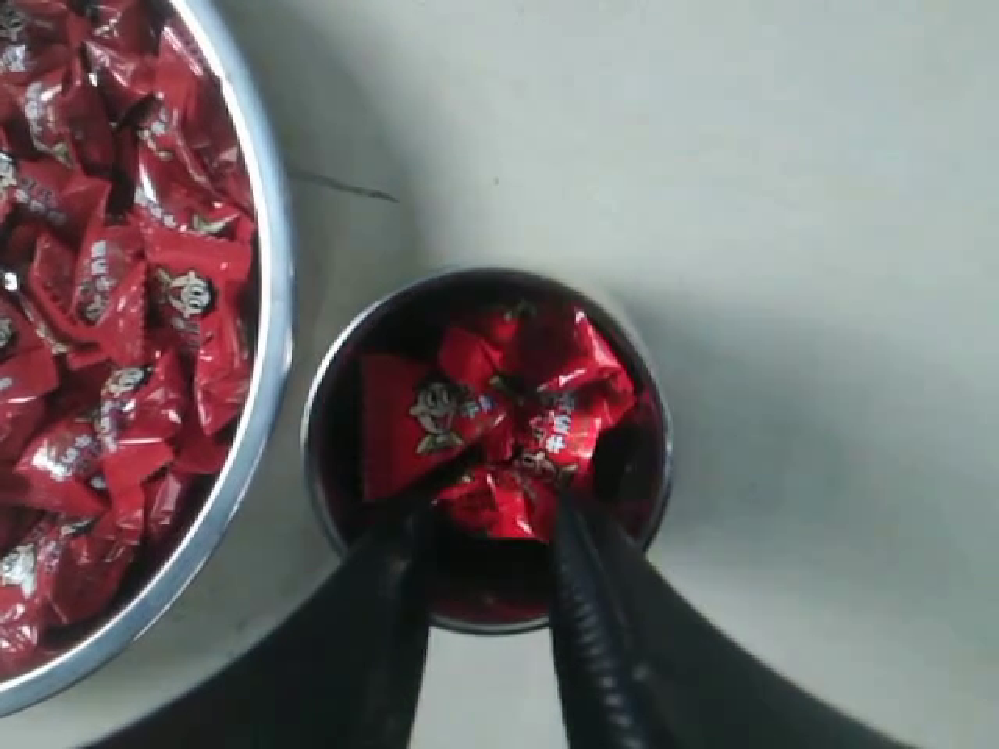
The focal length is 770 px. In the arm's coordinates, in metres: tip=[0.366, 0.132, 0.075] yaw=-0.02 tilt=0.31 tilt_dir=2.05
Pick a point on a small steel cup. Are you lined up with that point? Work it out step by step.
Small steel cup: pixel (490, 585)
Where the gripper would land: (518, 481)
Offset right in the picture ≈ -0.004 m
Offset up in the picture ≈ -0.018 m
Picture right, in the arm's axes = (cos(yaw), sin(yaw)) = (cos(-0.02), sin(-0.02)) = (1.000, -0.020)
Picture up, in the arm's axes = (-sin(yaw), cos(yaw)) = (0.020, 1.000)
Move = offset right * picture right + offset up * picture up = -0.004 * (1.000, -0.020) + (-0.018) * (0.020, 1.000) = (-0.004, -0.018) m
New position = tip + move = (0.366, 0.132) + (-0.004, -0.018) = (0.362, 0.114) m
Length of the move = sqrt((-0.004)^2 + (-0.018)^2) = 0.018 m
Lined up (within 0.02 m)? 0.018 < 0.02, so yes
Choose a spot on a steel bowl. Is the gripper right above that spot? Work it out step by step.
Steel bowl: pixel (136, 615)
Where the gripper would land: (518, 481)
Offset right in the picture ≈ -0.092 m
Offset up in the picture ≈ -0.042 m
Picture right, in the arm's axes = (cos(yaw), sin(yaw)) = (cos(-0.02), sin(-0.02)) = (1.000, -0.020)
Picture up, in the arm's axes = (-sin(yaw), cos(yaw)) = (0.020, 1.000)
Move = offset right * picture right + offset up * picture up = -0.092 * (1.000, -0.020) + (-0.042) * (0.020, 1.000) = (-0.093, -0.040) m
New position = tip + move = (0.366, 0.132) + (-0.093, -0.040) = (0.273, 0.092) m
Length of the move = sqrt((-0.093)^2 + (-0.040)^2) = 0.101 m
Lined up (within 0.02 m)? 0.101 >= 0.02, so no
